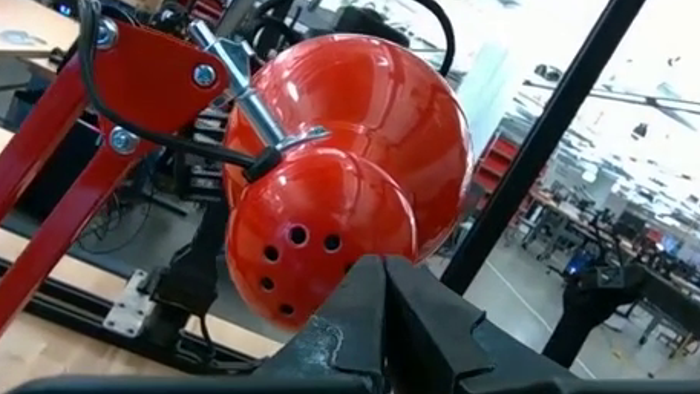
The z-distance from the camera to the spot at 58,23 is 296cm.
From where the picture was taken, the spot at 103,265 is about 229cm away.
As the crow flies, the spot at 14,59 to the spot at 515,356 is 243cm.
